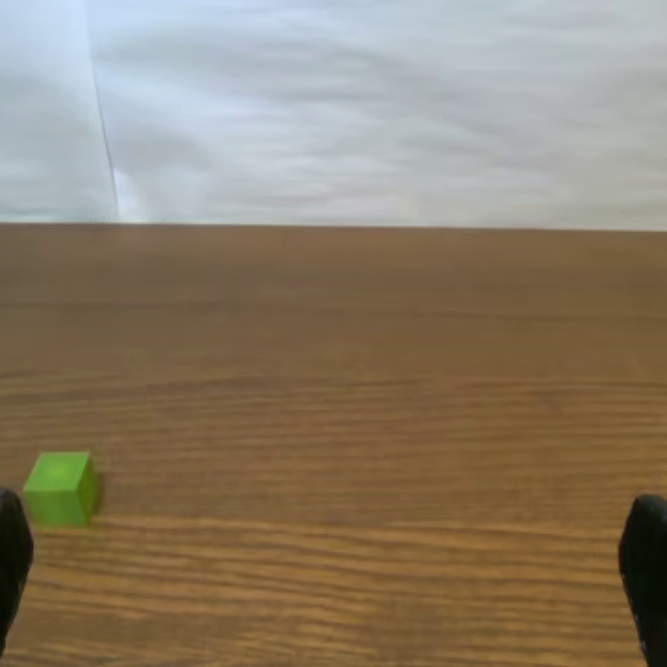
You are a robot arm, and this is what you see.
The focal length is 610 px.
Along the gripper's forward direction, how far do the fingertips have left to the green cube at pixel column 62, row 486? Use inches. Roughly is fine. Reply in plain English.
Projected onto the approach axis, the distance from the fingertips to the green cube at pixel column 62, row 486 comes to 5 inches.
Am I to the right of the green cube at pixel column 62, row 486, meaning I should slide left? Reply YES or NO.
YES.
